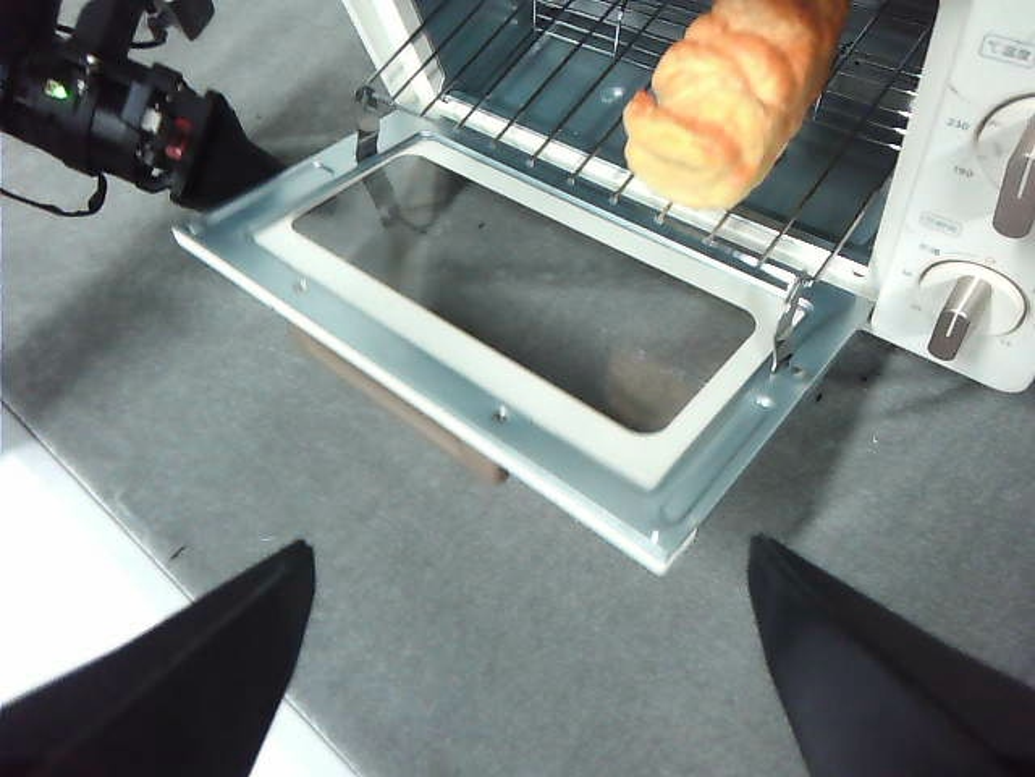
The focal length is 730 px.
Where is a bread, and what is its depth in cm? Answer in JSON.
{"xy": [728, 89], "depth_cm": 27.5}
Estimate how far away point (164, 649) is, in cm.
8.6
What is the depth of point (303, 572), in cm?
11.6
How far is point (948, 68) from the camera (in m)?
0.21
